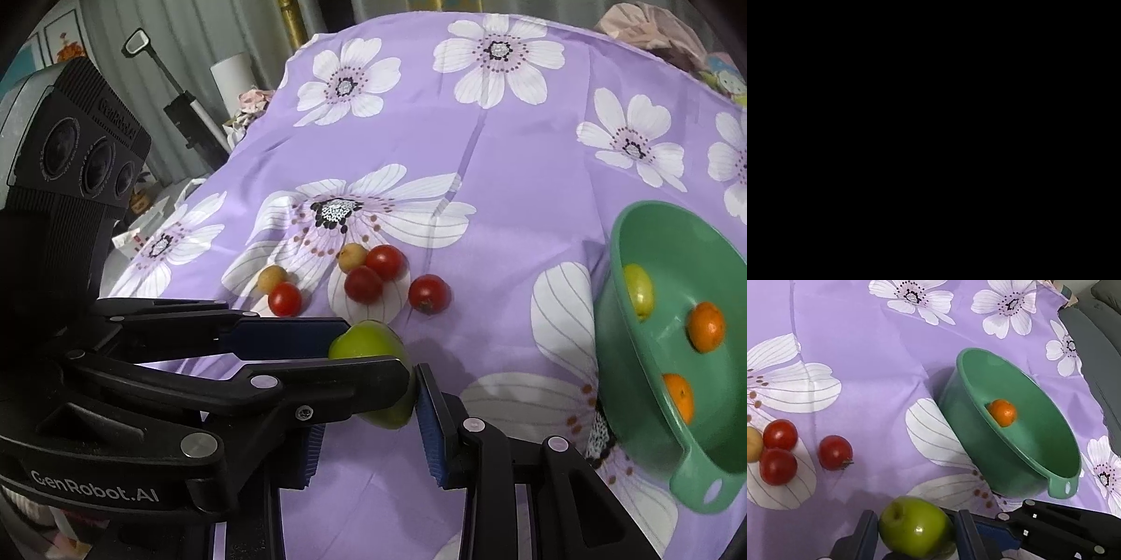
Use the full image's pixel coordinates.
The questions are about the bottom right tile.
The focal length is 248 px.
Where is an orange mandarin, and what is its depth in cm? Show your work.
Pixel: (1003, 412)
Edges: (994, 400), (1012, 424)
Size in pixels = √((1012 - 994)² + (424 - 400)²) = 30 px
Real size ≈ 4.3 cm
Distance = focal length · real size / size in pixels = 248 · 4.3 / 30 = 35.5 cm
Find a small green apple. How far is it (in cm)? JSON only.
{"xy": [914, 530], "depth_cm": 11.0}
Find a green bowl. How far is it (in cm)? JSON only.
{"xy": [958, 410], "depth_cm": 23.8}
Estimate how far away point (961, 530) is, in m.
0.10
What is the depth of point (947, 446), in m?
0.23
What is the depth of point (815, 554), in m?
0.15
